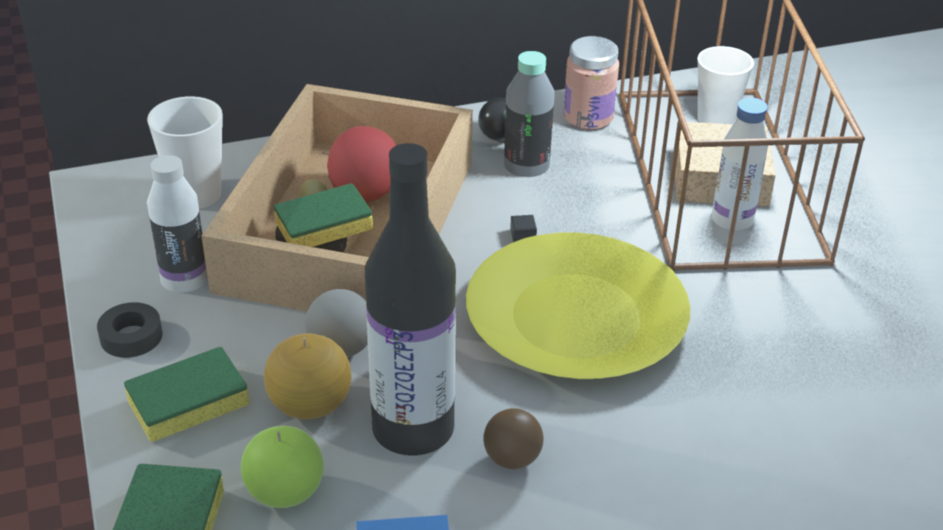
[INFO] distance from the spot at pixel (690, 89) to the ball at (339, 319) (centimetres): 66
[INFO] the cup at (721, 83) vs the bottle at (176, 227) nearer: bottle
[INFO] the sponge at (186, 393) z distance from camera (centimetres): 119
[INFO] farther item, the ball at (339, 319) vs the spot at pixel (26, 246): spot at pixel (26, 246)
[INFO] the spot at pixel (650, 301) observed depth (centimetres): 132
